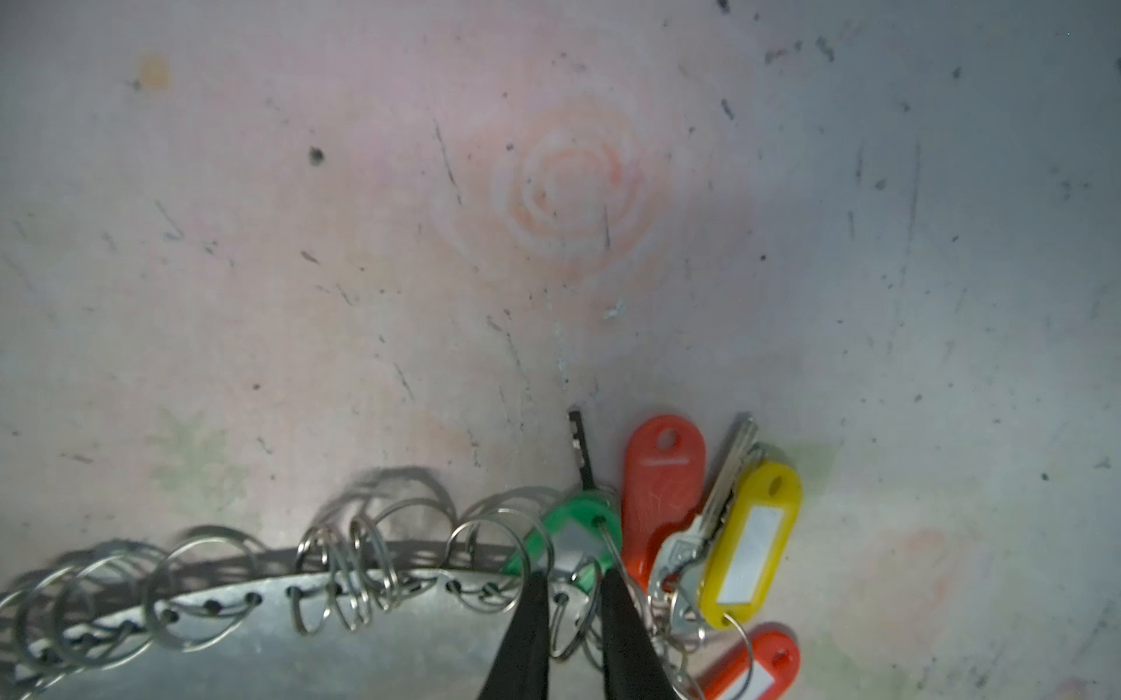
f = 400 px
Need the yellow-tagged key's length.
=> It's 4.9 centimeters long.
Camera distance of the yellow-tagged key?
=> Roughly 10.9 centimeters from the viewpoint.
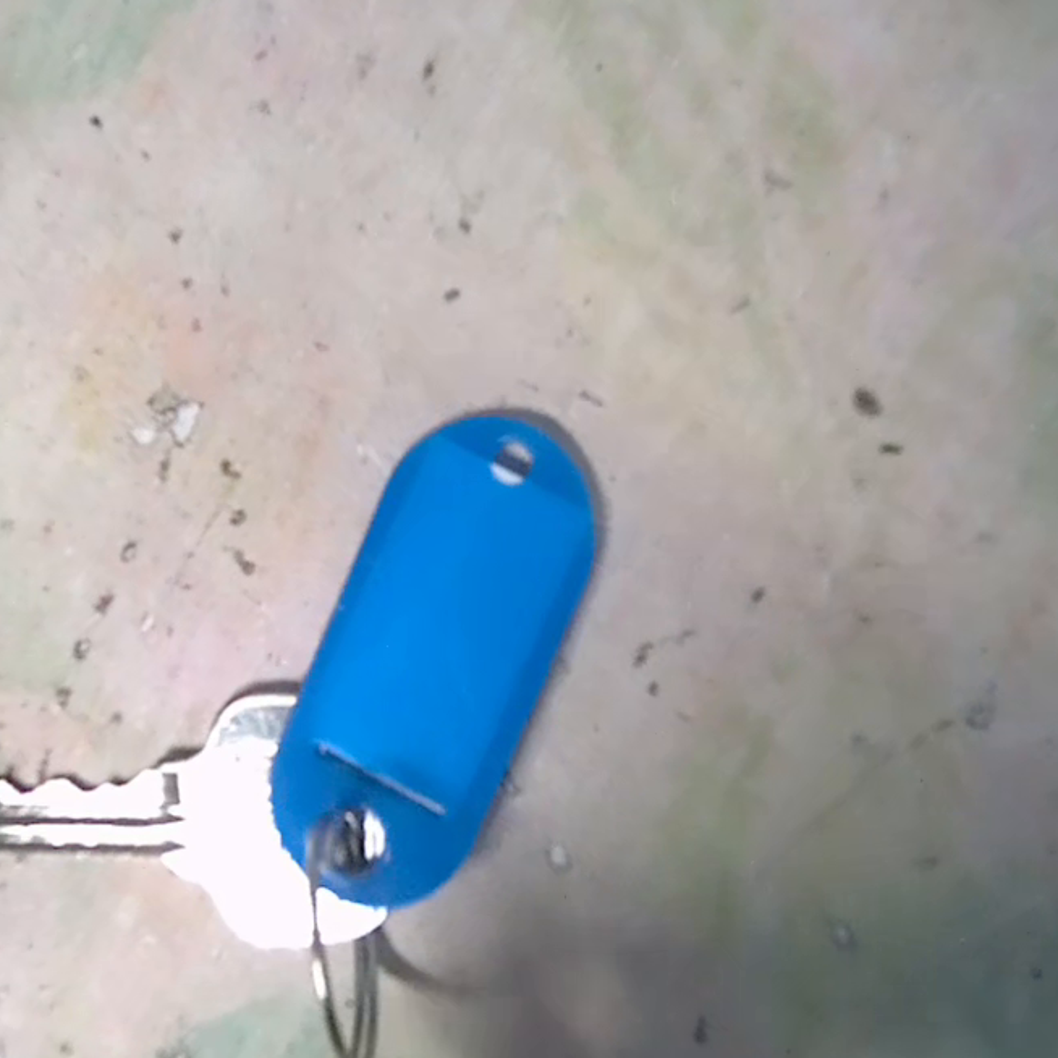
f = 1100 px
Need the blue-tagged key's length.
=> It's 4.8 centimeters long.
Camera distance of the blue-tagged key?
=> Roughly 10.5 centimeters from the viewpoint.
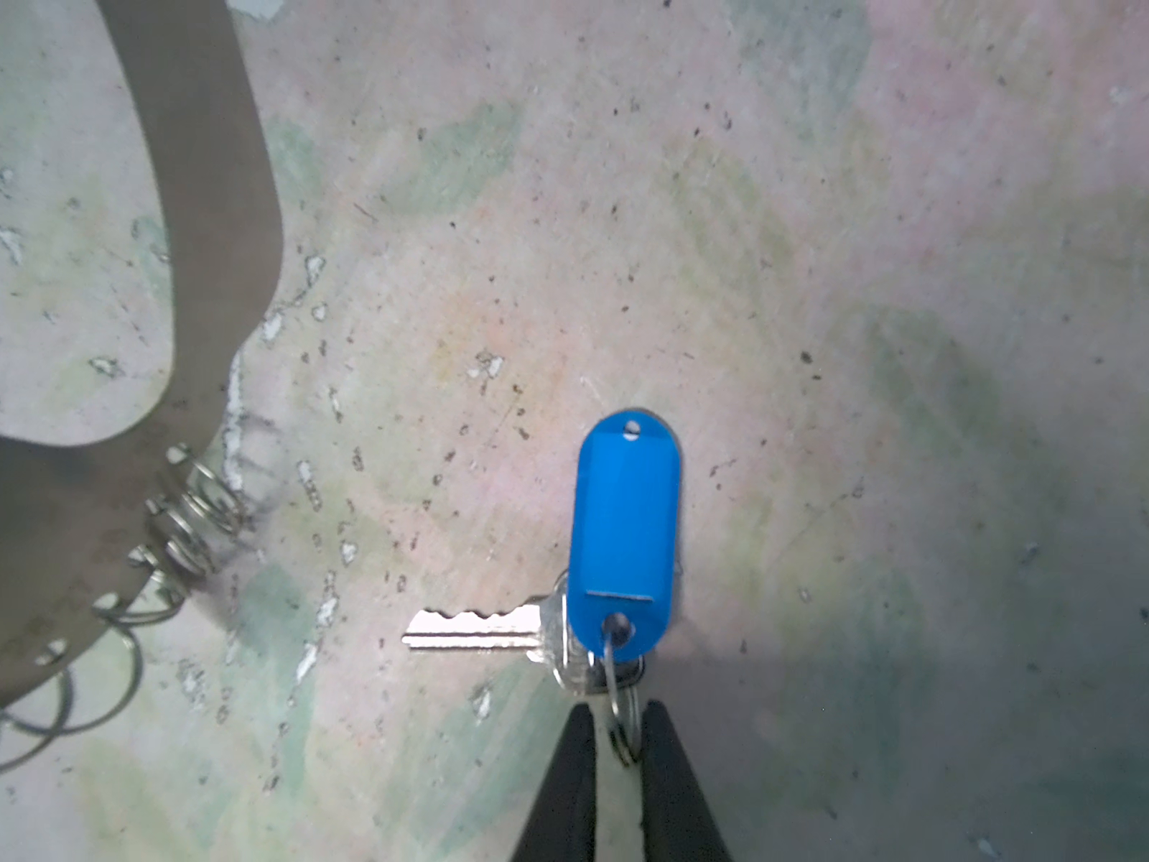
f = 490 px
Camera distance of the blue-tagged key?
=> Roughly 9.8 centimeters from the viewpoint.
